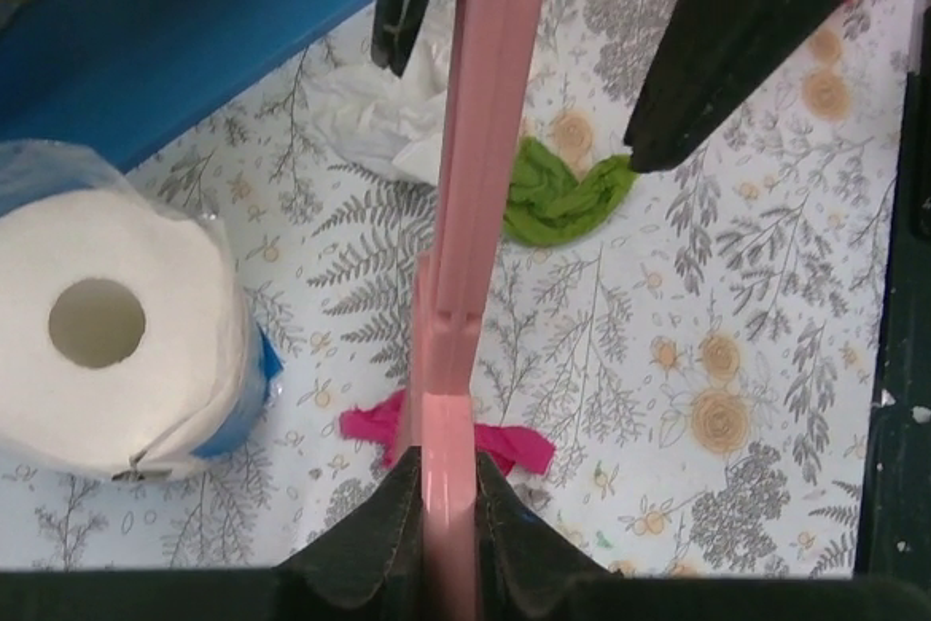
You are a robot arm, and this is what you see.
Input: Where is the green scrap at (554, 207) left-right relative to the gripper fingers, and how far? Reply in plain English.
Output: The lateral shift required before the jaws line up with the green scrap at (554, 207) is 6.0 centimetres right.
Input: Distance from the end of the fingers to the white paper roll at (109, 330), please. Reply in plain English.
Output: Measured from the fingertips, the white paper roll at (109, 330) is 16.5 centimetres away.
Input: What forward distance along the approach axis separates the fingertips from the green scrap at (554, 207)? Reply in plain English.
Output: The along-axis distance from the fingertips to the green scrap at (554, 207) works out to 24.3 centimetres.
